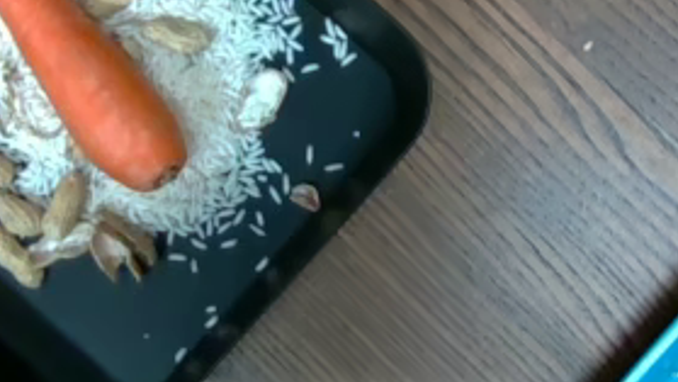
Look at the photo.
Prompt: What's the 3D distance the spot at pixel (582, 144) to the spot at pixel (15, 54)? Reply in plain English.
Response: Best guess: 19.5 centimeters.

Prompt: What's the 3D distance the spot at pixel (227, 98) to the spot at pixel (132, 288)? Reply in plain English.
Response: Best guess: 7.5 centimeters.

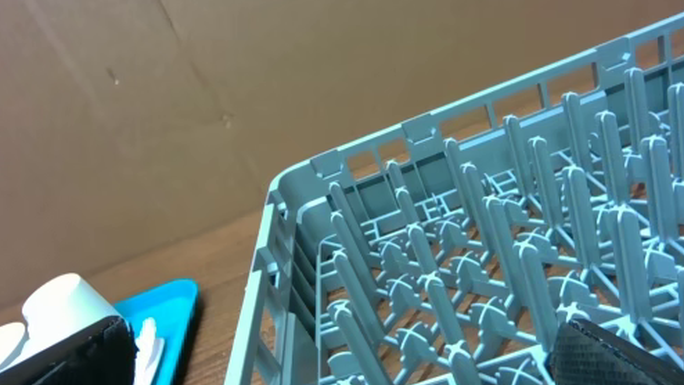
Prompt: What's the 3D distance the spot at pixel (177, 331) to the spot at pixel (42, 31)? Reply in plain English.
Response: Best guess: 39.9 centimeters.

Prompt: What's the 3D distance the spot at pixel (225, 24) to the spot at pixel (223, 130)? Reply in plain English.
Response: Best guess: 13.8 centimeters.

